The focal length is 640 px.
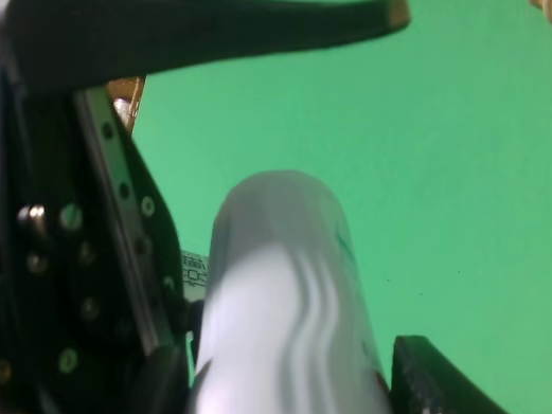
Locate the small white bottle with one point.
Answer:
[287,309]

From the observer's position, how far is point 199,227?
0.600 m

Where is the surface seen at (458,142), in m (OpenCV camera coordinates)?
(0.108, -0.038, 0.381)

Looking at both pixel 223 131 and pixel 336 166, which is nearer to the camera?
pixel 336 166

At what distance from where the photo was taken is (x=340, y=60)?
0.504m

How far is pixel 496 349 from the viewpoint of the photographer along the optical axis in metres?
0.320

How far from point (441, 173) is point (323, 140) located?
0.125 m

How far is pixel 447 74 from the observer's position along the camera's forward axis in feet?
1.331

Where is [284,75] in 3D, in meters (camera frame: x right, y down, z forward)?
(0.007, -0.116, 0.563)

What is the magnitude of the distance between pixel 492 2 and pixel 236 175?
26.4 centimetres

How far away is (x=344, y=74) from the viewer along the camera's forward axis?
492 millimetres

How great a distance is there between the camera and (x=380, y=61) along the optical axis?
0.463 metres

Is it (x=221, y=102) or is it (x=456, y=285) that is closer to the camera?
(x=456, y=285)

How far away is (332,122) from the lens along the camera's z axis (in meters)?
0.487

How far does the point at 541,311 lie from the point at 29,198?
251mm

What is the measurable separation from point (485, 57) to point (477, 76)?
12 millimetres

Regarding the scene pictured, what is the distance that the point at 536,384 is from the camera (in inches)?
11.77

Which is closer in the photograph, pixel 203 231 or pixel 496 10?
pixel 496 10
